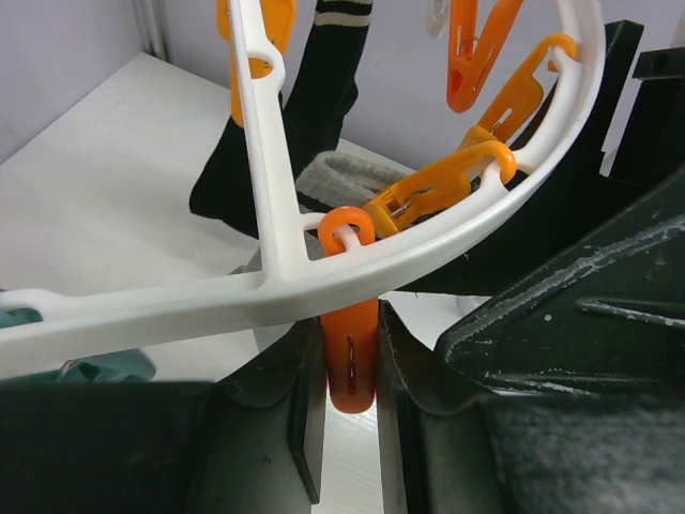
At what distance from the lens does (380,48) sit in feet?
1.749

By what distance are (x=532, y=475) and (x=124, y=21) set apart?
0.734 meters

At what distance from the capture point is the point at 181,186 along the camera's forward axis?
0.533m

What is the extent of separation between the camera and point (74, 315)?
87 mm

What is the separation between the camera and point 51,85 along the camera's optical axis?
0.519 metres

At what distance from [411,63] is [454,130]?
4.34 inches

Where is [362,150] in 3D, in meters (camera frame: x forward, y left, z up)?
(0.642, -0.022, 0.165)

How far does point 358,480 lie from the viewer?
394mm

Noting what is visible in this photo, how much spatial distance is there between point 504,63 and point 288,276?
0.513 metres

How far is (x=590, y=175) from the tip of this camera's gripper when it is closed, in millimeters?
100

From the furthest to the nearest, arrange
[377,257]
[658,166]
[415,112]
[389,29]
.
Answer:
[415,112] > [389,29] > [658,166] > [377,257]

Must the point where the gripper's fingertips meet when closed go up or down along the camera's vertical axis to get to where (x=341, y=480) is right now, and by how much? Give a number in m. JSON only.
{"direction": "down", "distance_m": 0.191}

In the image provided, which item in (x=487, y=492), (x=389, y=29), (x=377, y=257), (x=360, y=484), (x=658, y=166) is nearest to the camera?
(x=487, y=492)

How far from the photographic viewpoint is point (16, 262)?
1.465 ft

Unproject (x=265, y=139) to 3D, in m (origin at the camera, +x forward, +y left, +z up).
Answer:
(0.103, 0.020, 0.029)

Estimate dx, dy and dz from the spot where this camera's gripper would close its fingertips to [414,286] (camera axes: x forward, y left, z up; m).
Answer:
(0.004, -0.023, 0.009)

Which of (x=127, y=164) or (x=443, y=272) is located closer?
(x=443, y=272)

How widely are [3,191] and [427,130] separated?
1.775ft

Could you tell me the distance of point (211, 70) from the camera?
2.127 feet

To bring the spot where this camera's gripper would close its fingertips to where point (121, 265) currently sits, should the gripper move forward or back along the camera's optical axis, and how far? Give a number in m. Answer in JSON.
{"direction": "forward", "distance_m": 0.319}

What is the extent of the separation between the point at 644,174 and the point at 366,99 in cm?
50.2

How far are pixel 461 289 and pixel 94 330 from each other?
117 mm

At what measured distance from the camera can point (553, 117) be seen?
0.373ft

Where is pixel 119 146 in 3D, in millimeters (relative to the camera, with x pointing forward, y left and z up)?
(545, 301, 147)

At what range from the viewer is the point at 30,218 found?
47.4 centimetres

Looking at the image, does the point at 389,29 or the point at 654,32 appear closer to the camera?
the point at 654,32

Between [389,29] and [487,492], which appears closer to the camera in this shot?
[487,492]
